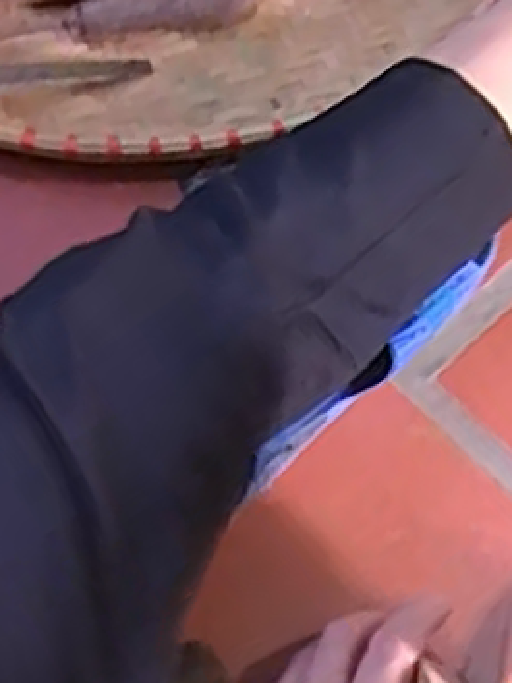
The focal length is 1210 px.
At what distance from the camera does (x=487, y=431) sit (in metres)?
0.61

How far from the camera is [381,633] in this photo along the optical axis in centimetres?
47.7

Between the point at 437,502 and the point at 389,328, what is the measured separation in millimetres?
95

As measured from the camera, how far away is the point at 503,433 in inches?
23.95

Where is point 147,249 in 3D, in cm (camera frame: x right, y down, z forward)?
(-4.5, -3.8, 49.6)

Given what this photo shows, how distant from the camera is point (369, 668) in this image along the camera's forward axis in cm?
46.6

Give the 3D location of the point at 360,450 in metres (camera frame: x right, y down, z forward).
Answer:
(0.050, 0.052, 0.588)

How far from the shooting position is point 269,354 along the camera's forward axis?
501 mm

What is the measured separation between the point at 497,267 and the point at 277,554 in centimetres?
19.6

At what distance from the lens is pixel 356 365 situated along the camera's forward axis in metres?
0.54

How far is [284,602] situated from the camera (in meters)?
0.56

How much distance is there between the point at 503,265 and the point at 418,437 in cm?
11.2

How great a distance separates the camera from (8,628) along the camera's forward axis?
1.421ft

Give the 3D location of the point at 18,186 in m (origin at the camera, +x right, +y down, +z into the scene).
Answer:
(-0.126, -0.083, 0.636)

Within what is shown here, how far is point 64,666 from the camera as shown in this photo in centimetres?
43.7

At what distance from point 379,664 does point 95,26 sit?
1.296 feet
